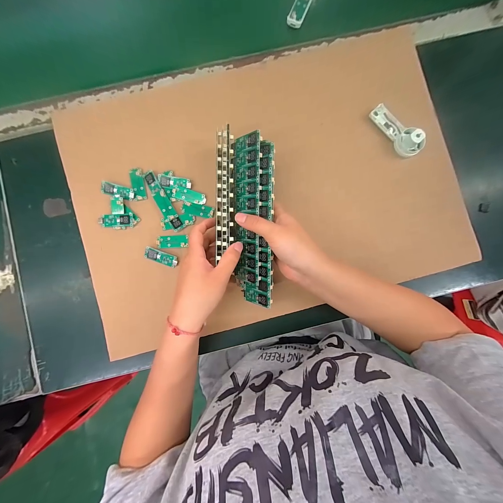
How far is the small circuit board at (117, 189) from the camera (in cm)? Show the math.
Endpoints: (101, 186), (134, 195)
Actual size ≈ 5.3 cm
Size in pixels = √((134 - 101)² + (195 - 186)²) = 34 px
Focal length ≈ 220 px
Depth = focal length × actual size / size in pixels = 220 × 5.3 / 34 = 34.3 cm
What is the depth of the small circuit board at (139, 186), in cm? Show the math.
Endpoints: (135, 168), (140, 200)
Actual size ≈ 5.0 cm
Size in pixels = √((140 - 135)² + (200 - 168)²) = 32 px
Depth = focal length × actual size / size in pixels = 220 × 5.0 / 32 = 34.4 cm
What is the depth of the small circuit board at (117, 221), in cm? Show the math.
Endpoints: (98, 221), (136, 221)
Actual size ≈ 5.9 cm
Size in pixels = 136 - 98 = 38 px
Depth = focal length × actual size / size in pixels = 220 × 5.9 / 38 = 34.2 cm
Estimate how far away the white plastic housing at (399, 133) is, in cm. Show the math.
Endpoints: (375, 107), (420, 151)
Actual size ≈ 9.6 cm
Size in pixels = √((420 - 375)² + (151 - 107)²) = 63 px
Depth = focal length × actual size / size in pixels = 220 × 9.6 / 63 = 33.5 cm
